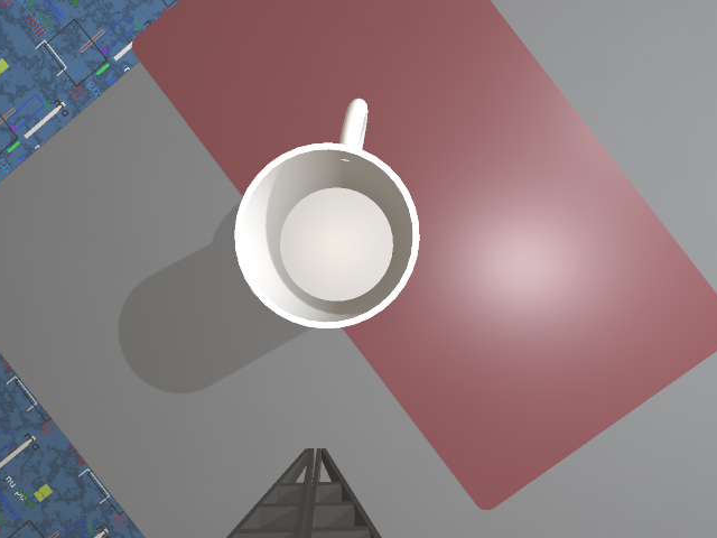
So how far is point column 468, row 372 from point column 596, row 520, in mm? 138 mm
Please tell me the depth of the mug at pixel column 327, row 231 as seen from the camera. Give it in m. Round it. 0.27 m
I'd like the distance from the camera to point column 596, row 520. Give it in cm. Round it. 28 cm
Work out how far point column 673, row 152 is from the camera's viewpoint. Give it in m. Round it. 0.27 m
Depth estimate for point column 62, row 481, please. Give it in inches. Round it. 46 in
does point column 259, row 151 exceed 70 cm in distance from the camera no
